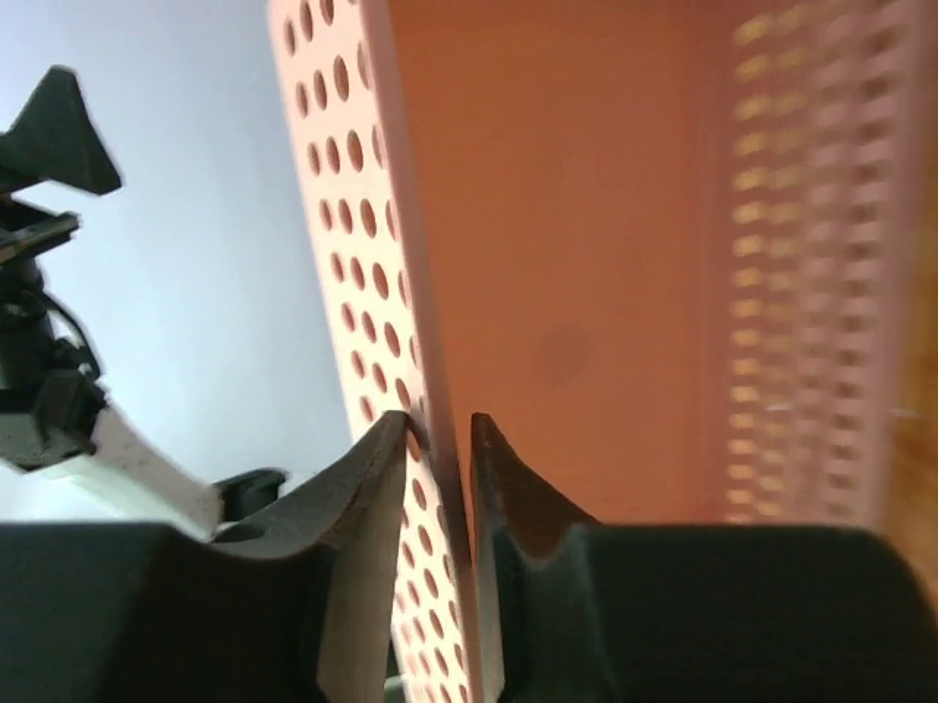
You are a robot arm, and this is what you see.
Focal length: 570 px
What's the distance to the pale pink plastic basket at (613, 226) from the camera position? [m] 0.246m
How far must the arm move sideways so the gripper is aligned with the pale pink plastic basket? [m] right 0.071m
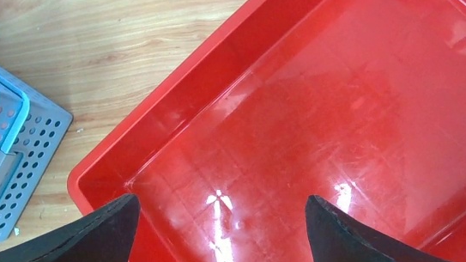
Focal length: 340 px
What's the distance to the large container at (354, 86) from the camera position? [m] 0.346m
How far must the arm move sideways so the gripper is aligned with the large container at (354, 86)? [m] right 0.131m
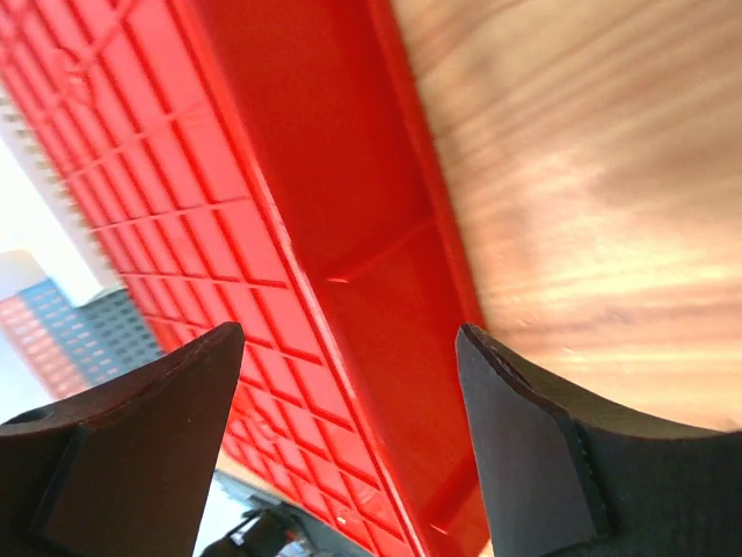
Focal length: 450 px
What's the distance to the large container at (240, 147) from the camera position? [m] 0.154m
How far must the arm move sideways so the gripper is aligned with the large container at (240, 147)? [m] left 0.037m
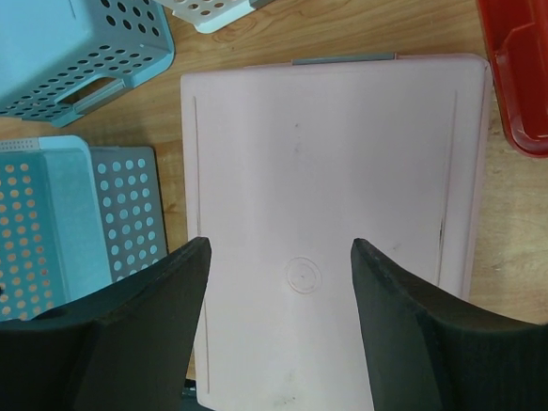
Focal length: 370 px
What's the distance to the blue basket at (79, 30) from the camera position? [m] 0.279m
How far must the arm move sideways so the gripper is aligned with the blue basket at (79, 30)? [m] left 0.161m
